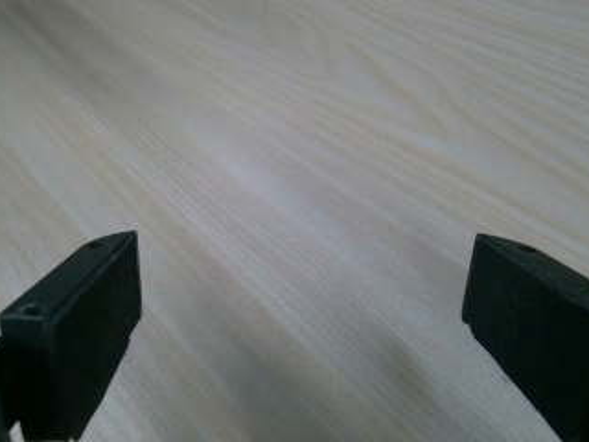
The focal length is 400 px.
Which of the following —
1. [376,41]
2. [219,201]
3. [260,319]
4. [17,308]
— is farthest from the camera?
[376,41]

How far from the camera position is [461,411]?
0.388 ft

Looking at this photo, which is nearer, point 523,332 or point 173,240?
point 523,332

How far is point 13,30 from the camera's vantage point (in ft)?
0.687

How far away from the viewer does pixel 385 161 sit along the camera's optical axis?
164 millimetres

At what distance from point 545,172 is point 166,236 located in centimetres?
14.7

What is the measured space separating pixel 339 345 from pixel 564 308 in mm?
69

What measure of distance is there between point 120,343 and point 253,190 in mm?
86

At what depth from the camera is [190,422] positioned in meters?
0.115

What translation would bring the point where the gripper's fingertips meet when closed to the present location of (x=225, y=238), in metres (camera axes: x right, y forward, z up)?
(-0.025, 0.033, 0.000)

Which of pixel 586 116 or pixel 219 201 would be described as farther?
pixel 586 116

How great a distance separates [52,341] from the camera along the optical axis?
2.25 inches

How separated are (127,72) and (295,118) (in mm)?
88

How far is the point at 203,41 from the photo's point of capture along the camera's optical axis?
0.663 ft

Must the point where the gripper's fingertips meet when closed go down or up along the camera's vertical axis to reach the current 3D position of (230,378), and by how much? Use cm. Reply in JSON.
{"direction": "down", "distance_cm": 4.2}

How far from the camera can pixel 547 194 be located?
156mm

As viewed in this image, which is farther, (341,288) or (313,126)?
(313,126)

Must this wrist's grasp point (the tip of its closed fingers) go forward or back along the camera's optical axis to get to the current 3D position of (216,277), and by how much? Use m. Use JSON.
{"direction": "forward", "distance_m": 0.025}

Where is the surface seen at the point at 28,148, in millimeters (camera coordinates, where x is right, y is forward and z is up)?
(-118, 167, 32)

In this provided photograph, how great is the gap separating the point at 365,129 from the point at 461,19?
9.1 centimetres

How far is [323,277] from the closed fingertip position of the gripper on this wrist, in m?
0.030

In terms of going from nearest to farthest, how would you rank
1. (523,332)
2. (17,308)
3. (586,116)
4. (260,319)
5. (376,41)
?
1. (17,308)
2. (523,332)
3. (260,319)
4. (586,116)
5. (376,41)

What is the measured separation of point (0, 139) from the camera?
0.170 meters

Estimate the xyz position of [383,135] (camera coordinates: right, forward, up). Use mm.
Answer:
(37, 170, 36)

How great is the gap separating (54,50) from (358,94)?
15.9cm

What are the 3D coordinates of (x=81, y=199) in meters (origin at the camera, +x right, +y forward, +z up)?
(-0.085, 0.153, 0.008)

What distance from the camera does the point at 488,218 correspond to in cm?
15.0
